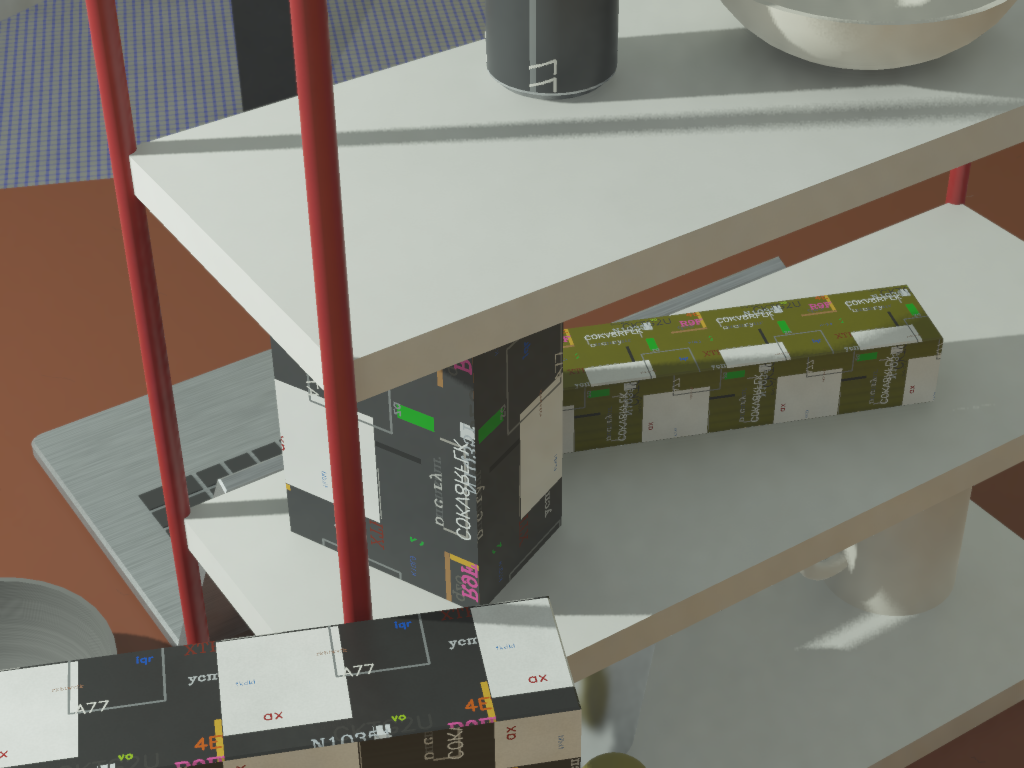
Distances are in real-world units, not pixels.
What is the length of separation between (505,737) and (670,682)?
14.79 inches

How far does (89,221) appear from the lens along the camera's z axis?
4.594 feet

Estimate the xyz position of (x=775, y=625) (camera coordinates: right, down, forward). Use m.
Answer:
(0.144, 0.132, 1.028)

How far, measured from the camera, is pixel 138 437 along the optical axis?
117.4 cm

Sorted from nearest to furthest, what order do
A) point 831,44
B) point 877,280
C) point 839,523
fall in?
1. point 831,44
2. point 839,523
3. point 877,280

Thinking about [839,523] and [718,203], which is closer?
[718,203]

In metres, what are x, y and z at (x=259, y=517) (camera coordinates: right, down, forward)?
(-0.111, 0.059, 0.825)

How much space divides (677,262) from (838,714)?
388 millimetres

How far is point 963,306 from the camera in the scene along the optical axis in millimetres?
949

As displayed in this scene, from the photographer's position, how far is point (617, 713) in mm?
919

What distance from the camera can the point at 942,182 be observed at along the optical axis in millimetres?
1433

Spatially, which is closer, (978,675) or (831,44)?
(831,44)

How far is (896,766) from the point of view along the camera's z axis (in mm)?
963

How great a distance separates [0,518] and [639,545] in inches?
19.15

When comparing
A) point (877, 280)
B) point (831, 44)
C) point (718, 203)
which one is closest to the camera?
point (718, 203)

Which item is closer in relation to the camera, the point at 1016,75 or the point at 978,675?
the point at 1016,75

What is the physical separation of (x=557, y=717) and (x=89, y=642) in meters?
0.440

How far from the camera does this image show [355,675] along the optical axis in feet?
2.105

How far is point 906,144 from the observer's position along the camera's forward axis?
2.347 feet

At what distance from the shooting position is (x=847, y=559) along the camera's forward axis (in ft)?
3.363

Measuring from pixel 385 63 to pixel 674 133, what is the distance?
2.919 meters

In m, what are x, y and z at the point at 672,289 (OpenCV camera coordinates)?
(0.113, -0.066, 1.321)

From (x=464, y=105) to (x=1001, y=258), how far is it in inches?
14.51
